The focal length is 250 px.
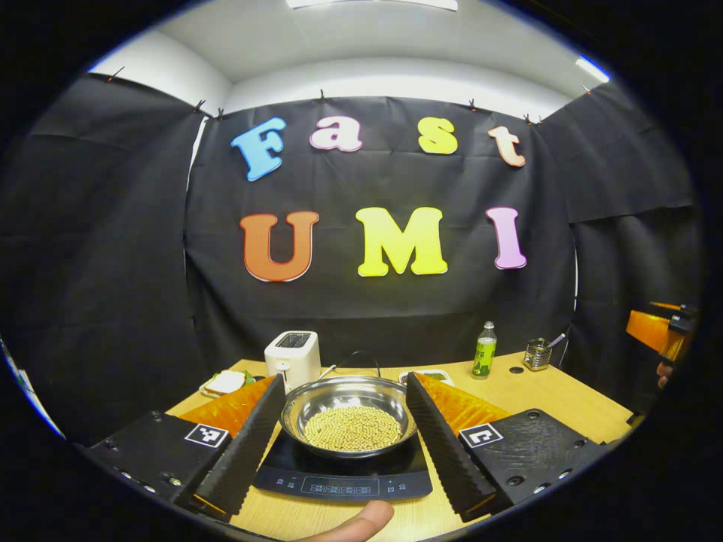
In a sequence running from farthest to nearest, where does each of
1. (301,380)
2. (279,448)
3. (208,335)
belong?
(208,335) > (301,380) > (279,448)

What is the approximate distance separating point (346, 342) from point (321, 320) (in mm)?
133

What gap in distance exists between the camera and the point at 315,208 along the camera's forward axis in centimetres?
87.6

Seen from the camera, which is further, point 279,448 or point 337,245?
point 337,245

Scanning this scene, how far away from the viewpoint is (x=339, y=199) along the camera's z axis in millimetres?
878

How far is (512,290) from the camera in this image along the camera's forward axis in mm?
815

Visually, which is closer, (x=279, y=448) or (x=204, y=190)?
(x=279, y=448)

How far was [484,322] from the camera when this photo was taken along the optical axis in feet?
2.699

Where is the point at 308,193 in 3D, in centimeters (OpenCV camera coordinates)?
(-20.4, -34.1, 87.5)

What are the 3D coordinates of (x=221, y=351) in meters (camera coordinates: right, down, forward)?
(-0.574, 0.376, 0.822)

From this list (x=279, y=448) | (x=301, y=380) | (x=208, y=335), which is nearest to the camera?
(x=279, y=448)

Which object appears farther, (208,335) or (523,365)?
(208,335)

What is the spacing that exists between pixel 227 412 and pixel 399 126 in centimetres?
116.2

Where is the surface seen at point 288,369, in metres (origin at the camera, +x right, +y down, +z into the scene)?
(-0.180, 0.277, 0.532)

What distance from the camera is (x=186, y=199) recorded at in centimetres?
82.8

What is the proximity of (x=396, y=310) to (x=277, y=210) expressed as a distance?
2.058 ft

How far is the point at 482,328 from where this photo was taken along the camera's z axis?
2.695ft

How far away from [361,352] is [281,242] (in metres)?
0.561

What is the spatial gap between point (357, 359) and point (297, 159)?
940 mm

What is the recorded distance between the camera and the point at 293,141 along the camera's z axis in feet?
2.873

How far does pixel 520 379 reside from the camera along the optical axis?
1.730 ft

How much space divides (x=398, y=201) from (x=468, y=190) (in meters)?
0.310

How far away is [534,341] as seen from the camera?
2.023ft
